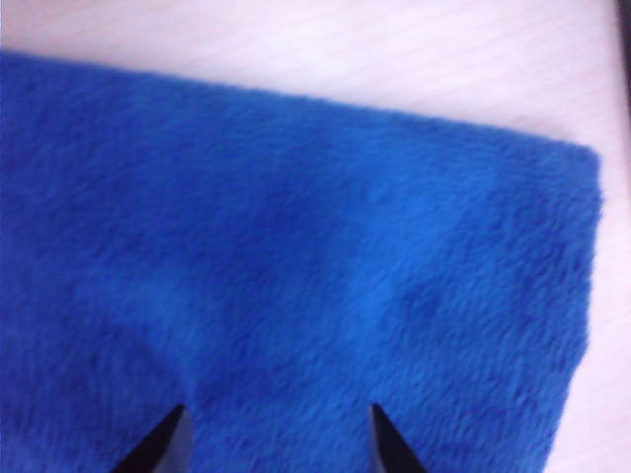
Question: From this vantage point, how far off is point (550, 267)?
(A) 11.9 centimetres
(B) 17.1 centimetres
(C) 5.7 centimetres
(D) 8.2 centimetres
Answer: (A) 11.9 centimetres

Question: Camera-to-point (599, 353) range?
(A) 25.7 centimetres
(B) 13.6 centimetres
Answer: (B) 13.6 centimetres

Question: Distance of point (603, 404) from the lens?
(A) 27.2 centimetres
(B) 3.8 centimetres
(C) 7.4 centimetres
(D) 14.2 centimetres
Answer: (D) 14.2 centimetres

Question: Determine whether point (55, 159) is positioned at a distance of less than 8 centimetres from the camera.
(A) Yes
(B) No
Answer: (B) No

Question: Check: point (96, 136) nearer than 4.5 centimetres to camera?
(A) Yes
(B) No
Answer: (B) No

Question: Quick one: depth of point (541, 365)?
(A) 12.3 centimetres
(B) 6.5 centimetres
Answer: (A) 12.3 centimetres

Question: If you stretched a string from point (55, 159) straight to point (550, 267), how long would it be?
(A) 22.7 centimetres
(B) 6.6 centimetres
(C) 12.3 centimetres
Answer: (C) 12.3 centimetres

Question: What depth does the camera see point (43, 453) at?
(A) 27.0 centimetres
(B) 11.0 centimetres
(C) 42.3 centimetres
(D) 17.3 centimetres
Answer: (B) 11.0 centimetres

